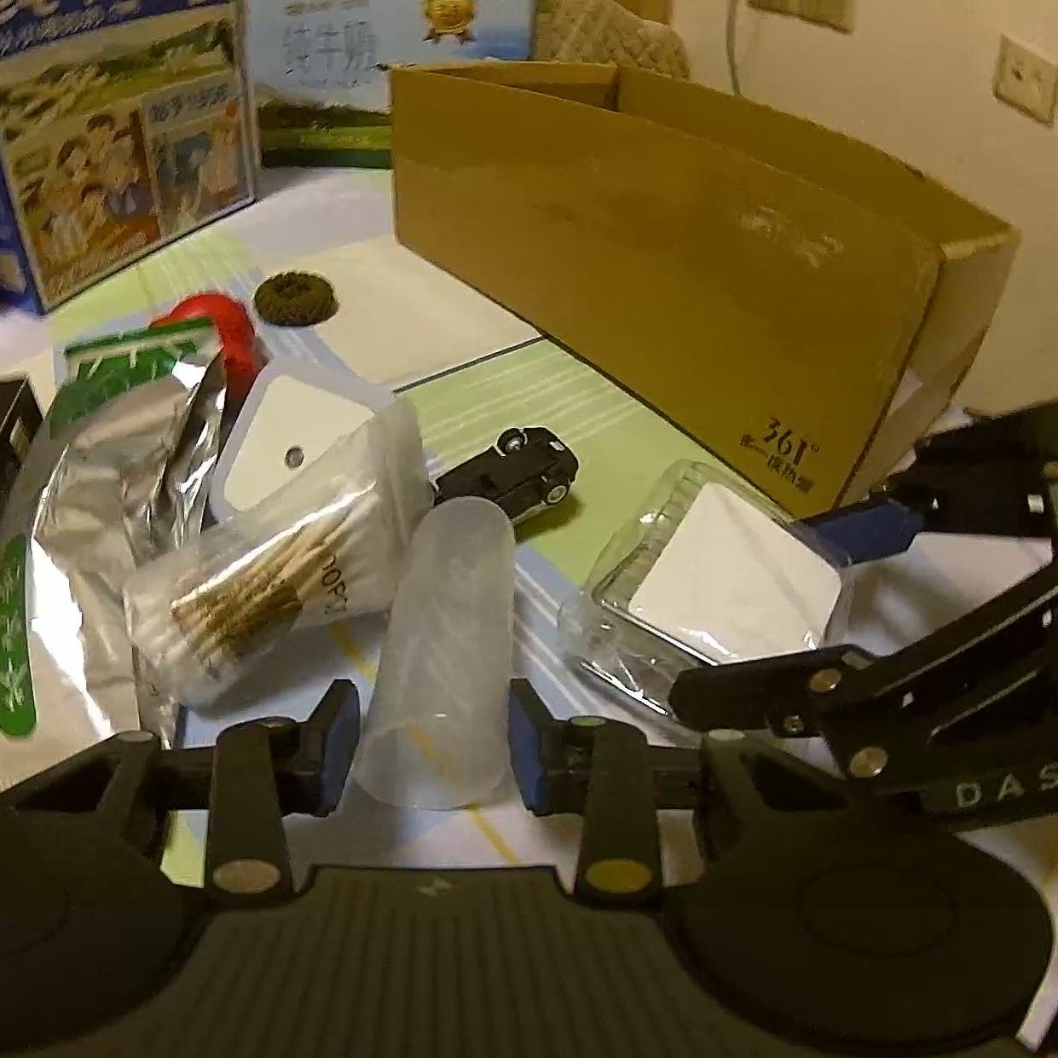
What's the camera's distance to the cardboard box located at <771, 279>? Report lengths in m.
~0.191 m

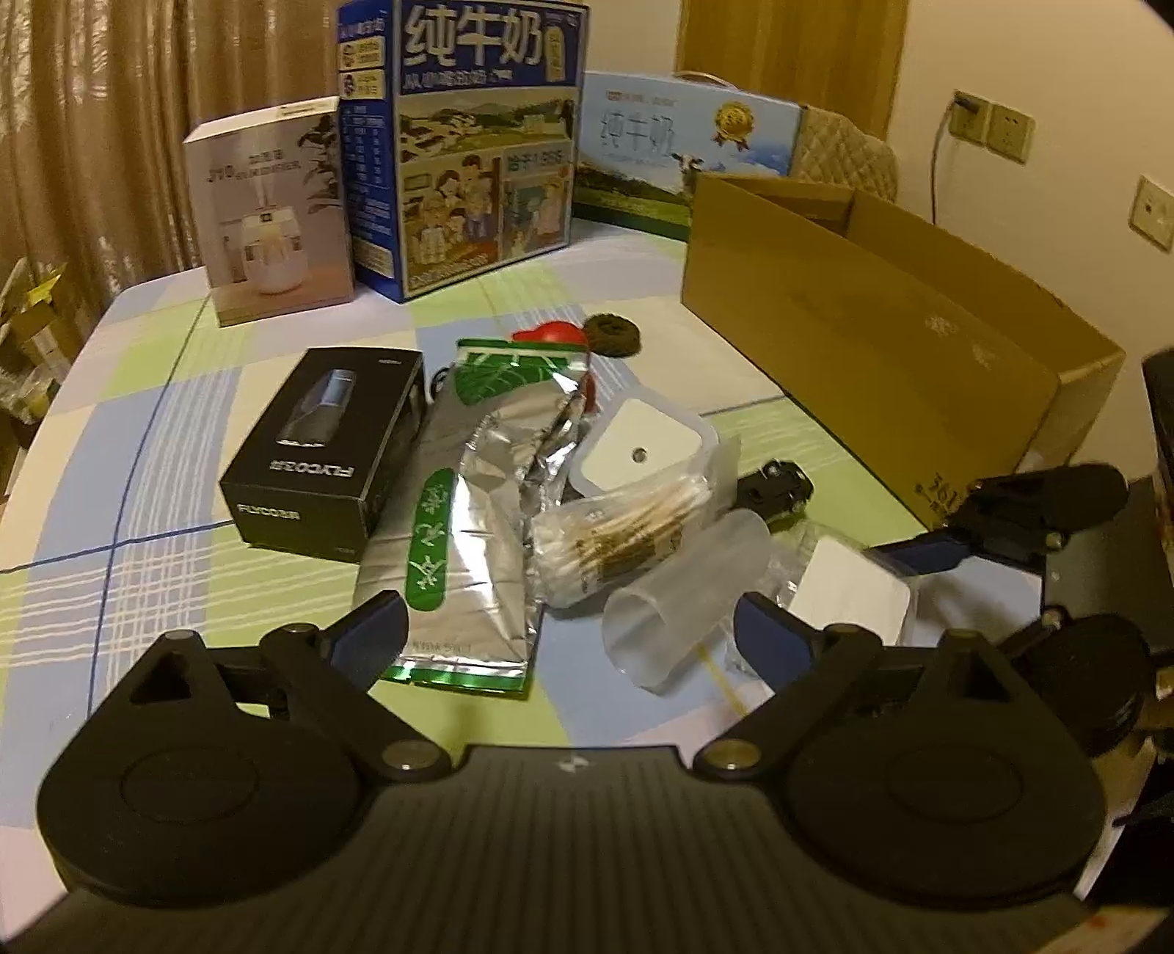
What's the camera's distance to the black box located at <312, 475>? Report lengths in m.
~0.232 m

